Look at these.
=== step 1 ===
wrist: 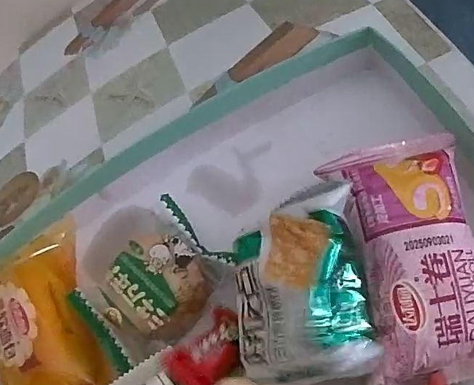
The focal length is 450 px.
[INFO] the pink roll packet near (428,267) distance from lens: 14.7 cm.
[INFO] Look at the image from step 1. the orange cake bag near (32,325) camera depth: 18.7 cm.
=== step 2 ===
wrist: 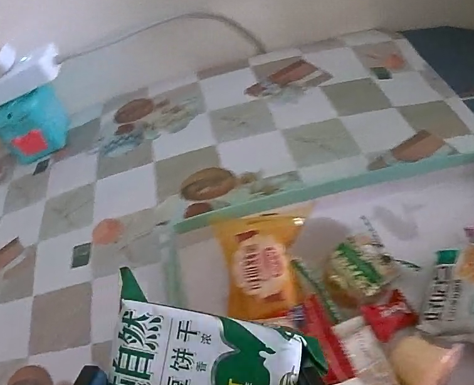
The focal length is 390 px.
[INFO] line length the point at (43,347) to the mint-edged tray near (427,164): 36.2 cm.
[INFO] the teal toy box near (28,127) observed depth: 40.6 cm.
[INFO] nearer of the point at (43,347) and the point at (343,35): The point at (43,347).
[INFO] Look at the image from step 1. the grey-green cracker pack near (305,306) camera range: 15.4 cm.
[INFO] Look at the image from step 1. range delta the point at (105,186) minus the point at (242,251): 6.6 cm.
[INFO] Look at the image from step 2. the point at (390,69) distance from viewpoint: 43.6 cm.
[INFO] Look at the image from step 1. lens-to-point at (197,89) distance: 28.1 cm.
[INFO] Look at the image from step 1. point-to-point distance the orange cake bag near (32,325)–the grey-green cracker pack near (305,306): 12.7 cm.
